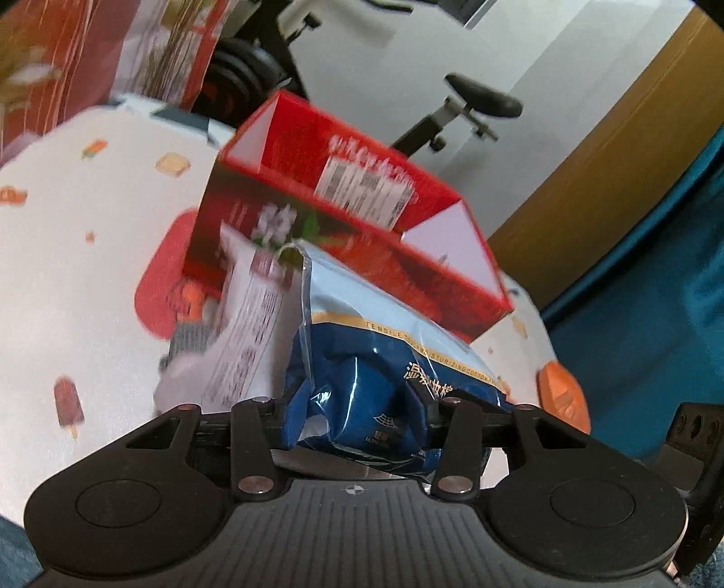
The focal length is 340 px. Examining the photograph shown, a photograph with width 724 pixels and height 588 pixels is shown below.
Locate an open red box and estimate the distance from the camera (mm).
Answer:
(362, 253), 269 mm

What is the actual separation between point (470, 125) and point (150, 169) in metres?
1.19

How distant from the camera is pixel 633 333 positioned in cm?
50.2

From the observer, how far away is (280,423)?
9.5cm

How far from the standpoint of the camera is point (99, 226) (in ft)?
0.83

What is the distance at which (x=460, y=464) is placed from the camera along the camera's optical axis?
0.07 metres

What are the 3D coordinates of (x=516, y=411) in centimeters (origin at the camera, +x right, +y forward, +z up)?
(4.9, 9.0, -3.2)

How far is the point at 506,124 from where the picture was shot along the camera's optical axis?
97.6 centimetres

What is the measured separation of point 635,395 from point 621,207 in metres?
0.53

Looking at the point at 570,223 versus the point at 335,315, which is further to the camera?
the point at 570,223

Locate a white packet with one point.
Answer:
[249, 339]

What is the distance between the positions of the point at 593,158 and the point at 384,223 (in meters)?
0.57

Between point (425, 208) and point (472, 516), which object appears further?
point (425, 208)

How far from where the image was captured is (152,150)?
35.7cm

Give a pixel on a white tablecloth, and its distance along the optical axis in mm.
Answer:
[68, 271], 212 mm

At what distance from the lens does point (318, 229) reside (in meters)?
0.25

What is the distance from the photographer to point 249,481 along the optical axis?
0.06 metres

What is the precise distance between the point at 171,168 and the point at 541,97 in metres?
1.10

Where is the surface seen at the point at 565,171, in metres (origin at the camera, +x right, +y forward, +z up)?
(0.520, 0.671, 0.328)

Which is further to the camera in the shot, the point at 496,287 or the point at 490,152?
the point at 490,152
